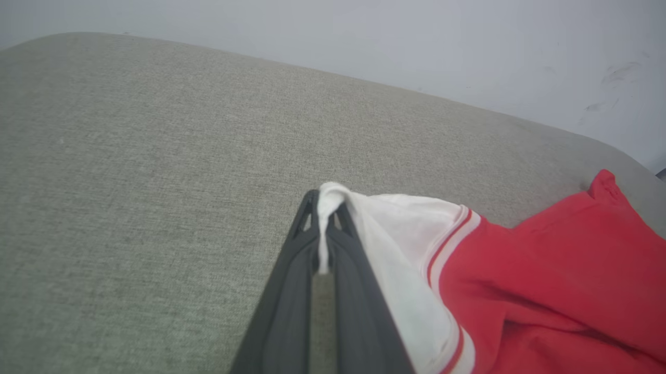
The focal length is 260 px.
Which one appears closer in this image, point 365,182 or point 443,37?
point 365,182

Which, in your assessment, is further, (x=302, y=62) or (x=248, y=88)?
(x=302, y=62)

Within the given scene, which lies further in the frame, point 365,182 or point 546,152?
point 546,152

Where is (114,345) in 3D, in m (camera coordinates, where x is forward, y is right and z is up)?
(0.112, -0.101, -0.078)

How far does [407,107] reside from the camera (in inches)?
13.79

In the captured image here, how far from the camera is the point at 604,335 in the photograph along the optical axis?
0.157 metres

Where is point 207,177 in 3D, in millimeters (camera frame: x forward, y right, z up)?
(183, -90, 1)

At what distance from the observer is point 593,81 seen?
1.930 feet

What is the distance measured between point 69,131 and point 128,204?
0.313ft

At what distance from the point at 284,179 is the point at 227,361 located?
0.392 ft

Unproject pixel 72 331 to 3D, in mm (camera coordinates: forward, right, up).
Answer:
(111, -122, -72)

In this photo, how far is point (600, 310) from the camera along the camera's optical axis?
0.157m

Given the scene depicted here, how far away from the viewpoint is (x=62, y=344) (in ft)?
0.351

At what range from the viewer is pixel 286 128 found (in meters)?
0.244

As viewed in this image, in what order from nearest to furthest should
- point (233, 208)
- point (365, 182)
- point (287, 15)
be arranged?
1. point (233, 208)
2. point (365, 182)
3. point (287, 15)

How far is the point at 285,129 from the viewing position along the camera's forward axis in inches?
9.56

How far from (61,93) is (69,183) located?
0.404ft

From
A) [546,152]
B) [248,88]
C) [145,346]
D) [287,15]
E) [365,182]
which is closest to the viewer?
[145,346]

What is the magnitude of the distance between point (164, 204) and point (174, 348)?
0.085 meters

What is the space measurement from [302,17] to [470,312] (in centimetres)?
53.8

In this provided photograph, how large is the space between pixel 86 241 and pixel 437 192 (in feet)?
0.825

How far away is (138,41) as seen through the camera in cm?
33.6

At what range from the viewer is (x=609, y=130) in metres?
0.690
